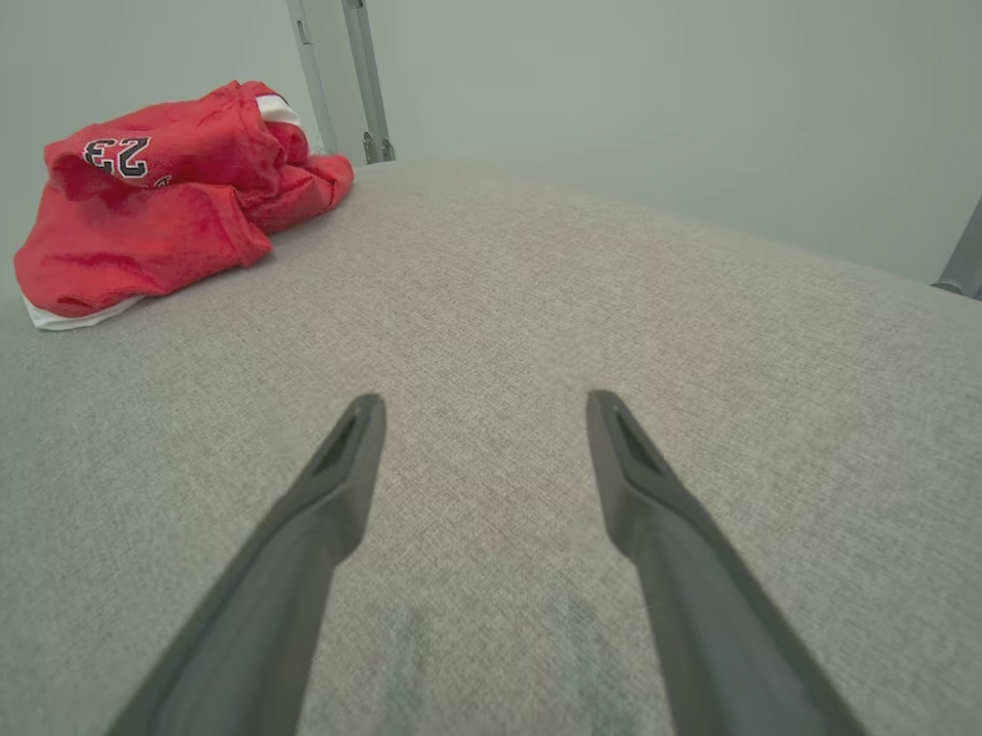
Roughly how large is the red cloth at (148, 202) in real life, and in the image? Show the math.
Physical span ≈ 20.7 cm
Endpoints: (24, 244), (306, 151)
Span in the image = √((306 − 24)² + (244 − 151)²) = 297 px
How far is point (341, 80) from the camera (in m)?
1.001
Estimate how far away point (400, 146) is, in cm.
106.0
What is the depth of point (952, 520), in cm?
15.3
